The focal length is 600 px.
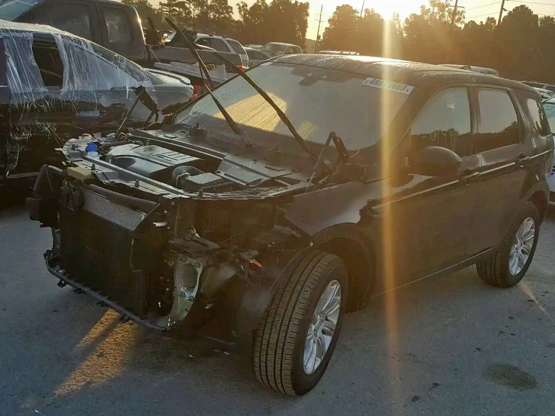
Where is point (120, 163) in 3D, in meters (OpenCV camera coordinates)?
(-0.96, -0.27, 3.67)

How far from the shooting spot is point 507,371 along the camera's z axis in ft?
12.9

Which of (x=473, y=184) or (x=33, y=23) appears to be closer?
(x=473, y=184)

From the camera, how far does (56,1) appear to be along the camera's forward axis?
9106mm

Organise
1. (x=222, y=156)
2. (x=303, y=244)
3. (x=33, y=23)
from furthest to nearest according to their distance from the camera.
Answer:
(x=33, y=23) → (x=222, y=156) → (x=303, y=244)

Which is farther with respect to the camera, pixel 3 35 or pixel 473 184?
pixel 3 35

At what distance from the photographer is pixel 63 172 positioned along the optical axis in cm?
357

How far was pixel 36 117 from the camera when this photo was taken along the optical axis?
5.84 meters

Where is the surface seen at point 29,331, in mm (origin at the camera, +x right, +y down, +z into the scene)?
(-1581, 789, 3835)

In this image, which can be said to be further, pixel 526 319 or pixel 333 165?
pixel 526 319

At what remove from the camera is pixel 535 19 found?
55.7 m

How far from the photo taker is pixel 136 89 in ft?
14.7

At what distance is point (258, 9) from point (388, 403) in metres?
75.0

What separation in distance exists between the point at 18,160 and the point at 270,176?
10.9ft

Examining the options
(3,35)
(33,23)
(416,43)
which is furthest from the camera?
(416,43)

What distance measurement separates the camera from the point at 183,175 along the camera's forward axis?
11.1 ft

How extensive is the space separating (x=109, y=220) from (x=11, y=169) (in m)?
3.00

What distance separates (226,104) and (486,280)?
282 cm

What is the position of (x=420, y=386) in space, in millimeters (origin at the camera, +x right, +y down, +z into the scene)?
(881, 1105, 3647)

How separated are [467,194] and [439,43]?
62.9 metres

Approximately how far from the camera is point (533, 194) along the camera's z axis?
5254 mm

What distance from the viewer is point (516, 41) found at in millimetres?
54873

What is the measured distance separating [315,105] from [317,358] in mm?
1728
